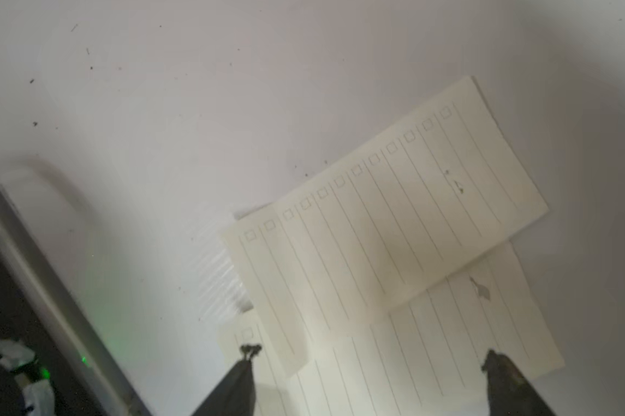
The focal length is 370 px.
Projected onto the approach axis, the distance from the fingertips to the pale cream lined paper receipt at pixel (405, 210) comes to 8.4 cm.
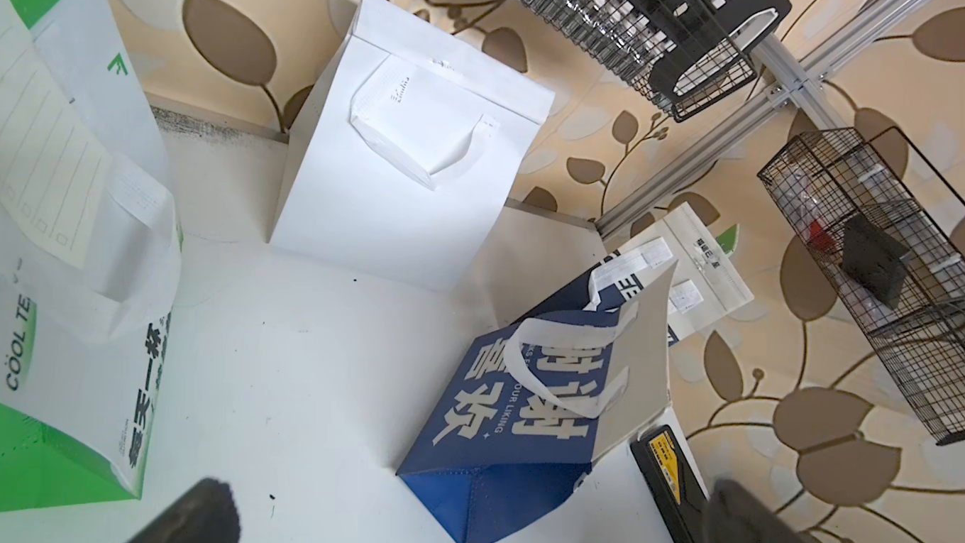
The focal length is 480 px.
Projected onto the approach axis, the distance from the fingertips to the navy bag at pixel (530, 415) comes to 23.6 cm.
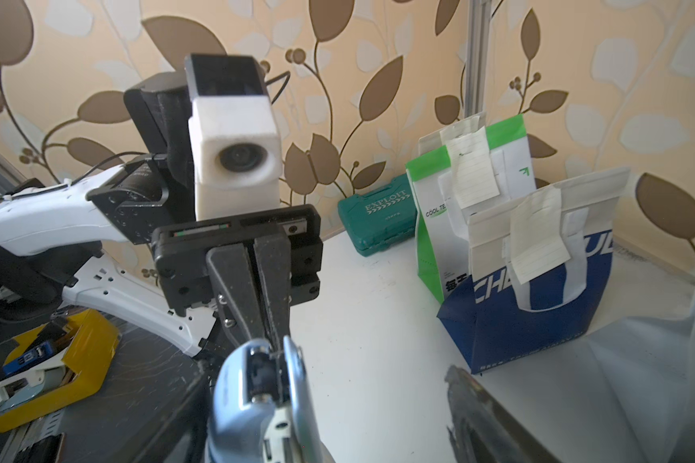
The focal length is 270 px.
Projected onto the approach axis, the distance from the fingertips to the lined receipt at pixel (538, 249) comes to 22.5 cm.
